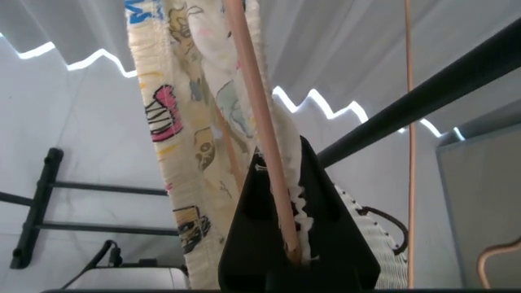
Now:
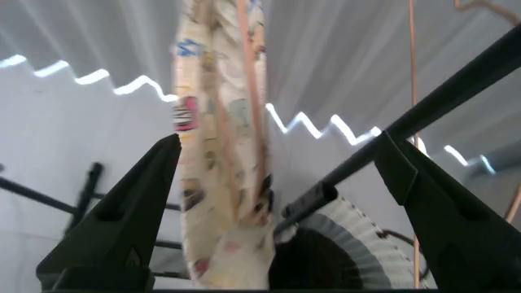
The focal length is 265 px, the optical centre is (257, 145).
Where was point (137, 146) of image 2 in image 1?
[99, 128]
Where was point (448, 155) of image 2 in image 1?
[424, 128]
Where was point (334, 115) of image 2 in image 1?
[312, 90]
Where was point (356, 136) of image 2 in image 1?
[334, 111]
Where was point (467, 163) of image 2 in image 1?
[440, 134]
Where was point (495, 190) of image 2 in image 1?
[464, 157]
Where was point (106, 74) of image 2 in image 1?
[55, 47]
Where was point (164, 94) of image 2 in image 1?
[126, 70]
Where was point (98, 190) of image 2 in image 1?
[59, 177]
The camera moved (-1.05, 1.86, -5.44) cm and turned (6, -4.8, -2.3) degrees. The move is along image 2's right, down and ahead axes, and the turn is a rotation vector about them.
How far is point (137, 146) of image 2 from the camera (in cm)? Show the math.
Match in image 1: (99, 128)
Lens distortion: small
With the camera's turn undone = (99, 128) rotated by (-6, 4.8, 2.3) degrees = (128, 150)
Shift in x = 128 - 137 = -9 px, too small to triangulate
Depth by eye ≈ 113.9 cm
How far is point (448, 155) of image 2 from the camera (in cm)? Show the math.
Match in image 1: (424, 128)
Lens distortion: small
With the camera's turn undone = (424, 128) rotated by (-6, 4.8, 2.3) degrees = (457, 163)
Shift in x = 457 - 448 = 9 px, too small to triangulate
Depth by eye ≈ 136.8 cm
